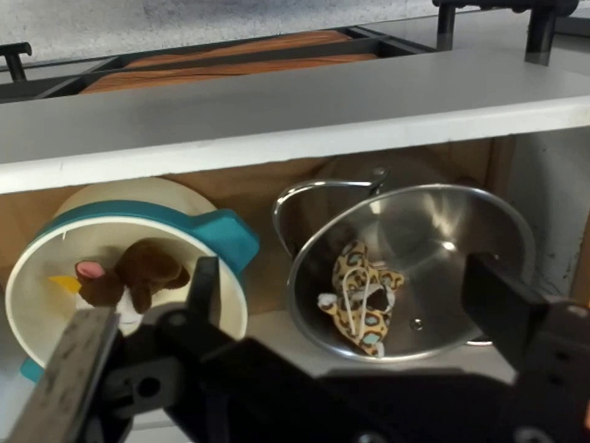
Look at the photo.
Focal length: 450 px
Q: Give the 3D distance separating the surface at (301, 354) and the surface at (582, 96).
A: 195 mm
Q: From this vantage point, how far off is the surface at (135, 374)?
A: 107 mm
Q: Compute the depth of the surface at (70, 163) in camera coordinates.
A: 174 mm
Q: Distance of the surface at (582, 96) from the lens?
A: 177 mm
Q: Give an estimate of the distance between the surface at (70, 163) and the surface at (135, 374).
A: 103 mm
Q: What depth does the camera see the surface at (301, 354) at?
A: 278 mm
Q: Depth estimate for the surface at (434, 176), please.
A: 224 mm
